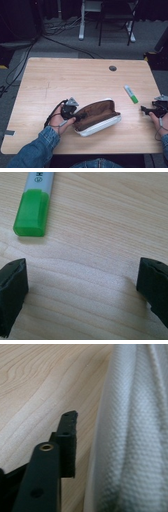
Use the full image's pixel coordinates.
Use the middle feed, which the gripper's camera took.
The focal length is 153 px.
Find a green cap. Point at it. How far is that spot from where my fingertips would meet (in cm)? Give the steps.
Where the fingertips would meet: pixel (81, 264), depth ≈ 11.2 cm
Green cap: pixel (35, 210), depth ≈ 12.2 cm
Ahead = object depth - fingertip depth = 12.2 - 11.2 = 1.0 cm
Right of the fingertips ≈ -3.6 cm
Down from the fingertips ≈ -4.3 cm
Distance = √(ahead² + right² + down²) = √(1.0² + (-3.6)² + (-4.3)²) = 5.7 cm
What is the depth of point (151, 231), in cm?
13.2
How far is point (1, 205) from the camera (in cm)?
14.6
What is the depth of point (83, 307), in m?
0.101
